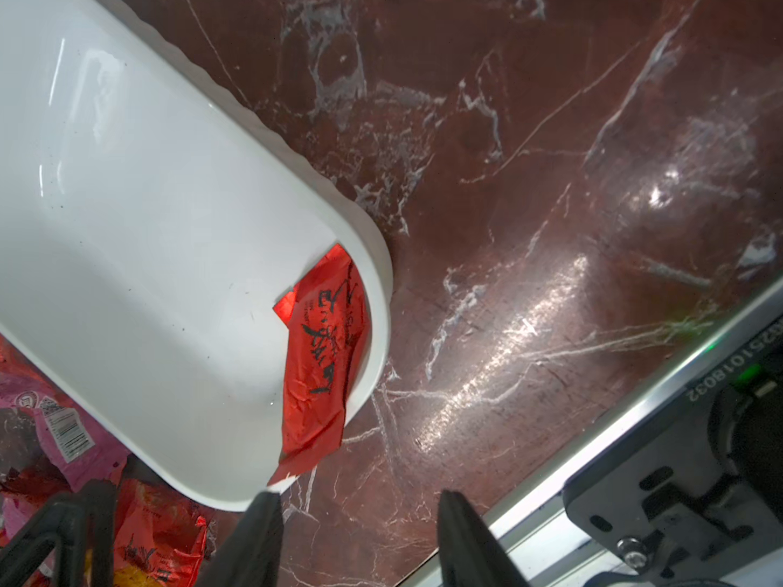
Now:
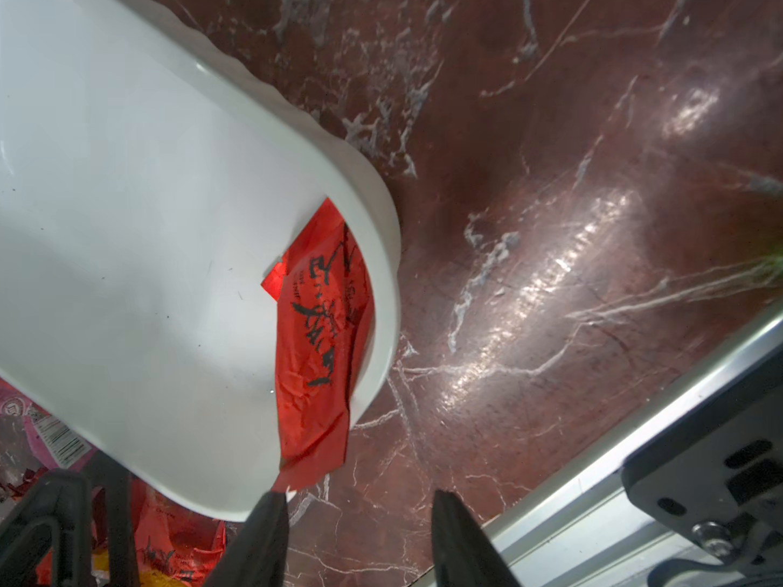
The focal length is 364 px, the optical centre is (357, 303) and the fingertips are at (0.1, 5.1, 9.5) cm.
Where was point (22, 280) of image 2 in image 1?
[61, 285]
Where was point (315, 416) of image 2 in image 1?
[315, 416]
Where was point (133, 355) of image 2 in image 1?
[150, 360]
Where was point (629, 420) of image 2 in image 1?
[568, 447]
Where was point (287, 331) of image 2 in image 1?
[296, 347]
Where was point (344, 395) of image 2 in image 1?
[341, 400]
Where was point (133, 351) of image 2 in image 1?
[150, 357]
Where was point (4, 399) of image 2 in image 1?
[19, 391]
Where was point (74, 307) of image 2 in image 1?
[102, 313]
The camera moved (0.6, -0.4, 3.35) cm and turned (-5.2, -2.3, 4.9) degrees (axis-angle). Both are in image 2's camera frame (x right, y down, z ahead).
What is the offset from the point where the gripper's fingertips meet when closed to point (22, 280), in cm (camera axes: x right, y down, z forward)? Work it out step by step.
Same point in image 1: (61, 285)
Lens distortion: small
With the camera's turn undone = (61, 285) rotated by (5.2, 2.3, -4.9) degrees = (81, 277)
Disparity in x = 81 - 22 = 59 px
Pixels from centre = 81 - 357 = -276 px
Depth = (focal length × move right - pixels from centre × move ahead) / disparity = (364 × 0.6 - (-276) × 3.35) / 59 = (218.4 - (-924.6)) / 59 = 1143 / 59 = 19.4 cm
Right of the camera = (x - centre x) × depth / focal length = (22 - 357) × 19.4 / 364 = -17.9 cm
Down from the camera = (y - centre y) × depth / focal length = (280 - 303) × 19.4 / 364 = -1.2 cm
Offset = (right, down, depth) - fingertips = (-17.9, -1.2, 19.4) - (0.1, 5.1, 9.5) = (-18.0, -6.3, 9.9) cm
Would closing now pinch that exact spot? no
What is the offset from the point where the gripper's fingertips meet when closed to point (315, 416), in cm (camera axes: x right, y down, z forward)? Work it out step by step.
Same point in image 1: (315, 416)
Lens distortion: small
With the camera's turn undone = (315, 416) rotated by (5.2, 2.3, -4.9) degrees = (339, 383)
Disparity in y = 383 - 416 = -33 px
Pixels from centre = 383 - 303 = 80 px
Depth = (focal length × move down - pixels from centre × move ahead) / disparity = (364 × (-0.4) - 80 × 3.35) / (-33) = (-145.6 - 268) / (-33) = -413.6 / (-33) = 12.5 cm
Right of the camera ≈ -1.4 cm
Down from the camera ≈ 3.6 cm
Offset = (right, down, depth) - fingertips = (-1.4, 3.6, 12.5) - (0.1, 5.1, 9.5) = (-1.5, -1.5, 3.0) cm
Would closing now pinch that exact spot? no
